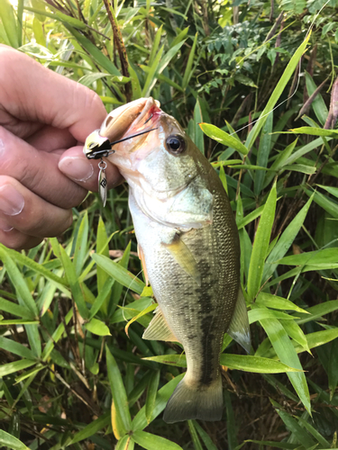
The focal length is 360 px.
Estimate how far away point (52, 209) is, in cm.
21.1
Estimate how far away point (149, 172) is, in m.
0.190
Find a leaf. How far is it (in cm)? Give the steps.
Pixel: (233, 363)
Edges: (145, 359), (300, 368)
Size in pixels = √((300 − 145)² + (368 − 359)²) = 155 px
Physical size ≈ 9.5 cm
Depth = focal length × physical size ÷ size in pixels = 360 × 9.5 ÷ 155 = 22.1 cm
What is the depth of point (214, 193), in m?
0.196
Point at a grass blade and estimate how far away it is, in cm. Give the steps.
Pixel: (261, 245)
Edges: (250, 299), (274, 184)
Size in pixels = √((274 − 250)² + (299 − 184)²) = 117 px
Physical size ≈ 7.3 cm
Depth = focal length × physical size ÷ size in pixels = 360 × 7.3 ÷ 117 = 22.5 cm
